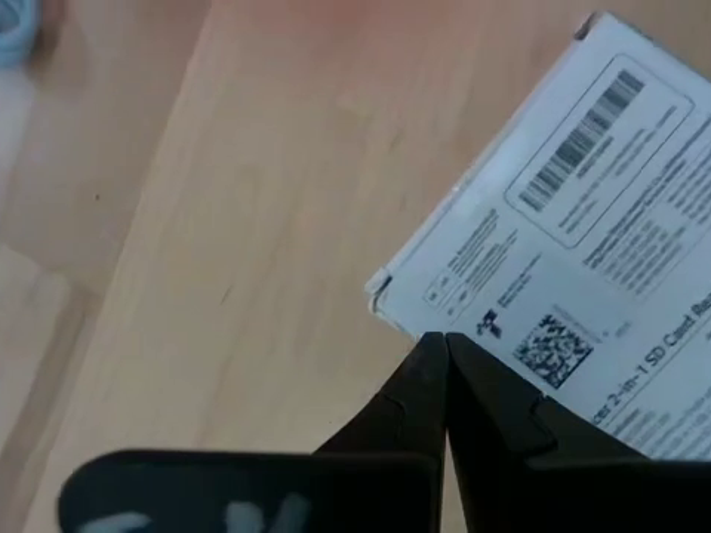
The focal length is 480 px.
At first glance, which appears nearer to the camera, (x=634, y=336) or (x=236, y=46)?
(x=634, y=336)

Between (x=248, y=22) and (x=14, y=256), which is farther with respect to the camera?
(x=14, y=256)

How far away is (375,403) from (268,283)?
0.08 m

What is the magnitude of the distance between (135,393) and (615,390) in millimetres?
136

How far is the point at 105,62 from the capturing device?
0.502 ft

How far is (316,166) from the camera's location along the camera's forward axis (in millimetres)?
136

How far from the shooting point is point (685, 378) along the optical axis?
10.0 cm

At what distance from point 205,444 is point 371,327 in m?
0.06

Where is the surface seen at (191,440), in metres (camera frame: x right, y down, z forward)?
(-0.049, 0.053, 0.147)

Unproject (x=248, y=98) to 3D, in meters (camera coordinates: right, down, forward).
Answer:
(-0.031, -0.049, 0.141)

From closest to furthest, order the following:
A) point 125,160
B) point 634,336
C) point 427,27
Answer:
point 634,336 → point 427,27 → point 125,160

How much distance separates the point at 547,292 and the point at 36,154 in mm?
161

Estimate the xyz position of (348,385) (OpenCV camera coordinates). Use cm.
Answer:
(-0.2, 3.3, 13.4)

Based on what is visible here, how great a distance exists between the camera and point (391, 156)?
13.0 cm

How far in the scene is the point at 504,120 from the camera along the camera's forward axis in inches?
4.82

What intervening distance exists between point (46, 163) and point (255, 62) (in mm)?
77

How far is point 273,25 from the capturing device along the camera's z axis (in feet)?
0.45

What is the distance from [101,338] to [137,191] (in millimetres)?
48

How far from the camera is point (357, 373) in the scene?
0.13 meters

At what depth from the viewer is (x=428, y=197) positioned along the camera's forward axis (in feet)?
0.42

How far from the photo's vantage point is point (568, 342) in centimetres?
10.5

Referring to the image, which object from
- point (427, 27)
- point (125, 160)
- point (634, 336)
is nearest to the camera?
point (634, 336)

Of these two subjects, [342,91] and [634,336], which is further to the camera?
[342,91]
